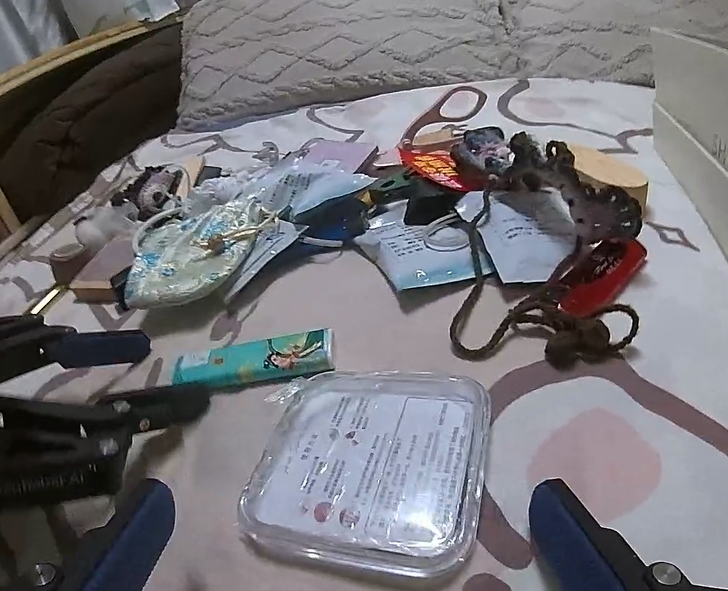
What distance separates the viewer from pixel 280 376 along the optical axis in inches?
7.02

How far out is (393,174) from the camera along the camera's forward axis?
30.3 centimetres

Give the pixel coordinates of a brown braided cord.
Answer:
(559, 328)

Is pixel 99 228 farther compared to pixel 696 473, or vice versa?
pixel 99 228

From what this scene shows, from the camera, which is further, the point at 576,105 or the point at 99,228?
the point at 576,105

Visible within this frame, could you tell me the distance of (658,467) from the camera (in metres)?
0.104

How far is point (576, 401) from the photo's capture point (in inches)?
5.27

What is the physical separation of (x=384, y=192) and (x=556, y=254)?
0.131m

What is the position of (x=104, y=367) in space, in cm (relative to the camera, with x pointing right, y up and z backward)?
(-15.7, -3.8, -22.4)

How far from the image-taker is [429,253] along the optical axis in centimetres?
21.8

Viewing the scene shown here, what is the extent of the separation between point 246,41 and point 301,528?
0.860 m

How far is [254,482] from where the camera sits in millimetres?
136

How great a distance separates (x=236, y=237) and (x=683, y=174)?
323 mm

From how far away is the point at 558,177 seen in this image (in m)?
0.192

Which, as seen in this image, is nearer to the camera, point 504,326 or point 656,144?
point 504,326

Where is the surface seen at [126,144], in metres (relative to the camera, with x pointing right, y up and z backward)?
(-0.444, 0.305, -0.698)

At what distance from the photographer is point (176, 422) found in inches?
6.36

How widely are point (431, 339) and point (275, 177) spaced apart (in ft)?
0.661
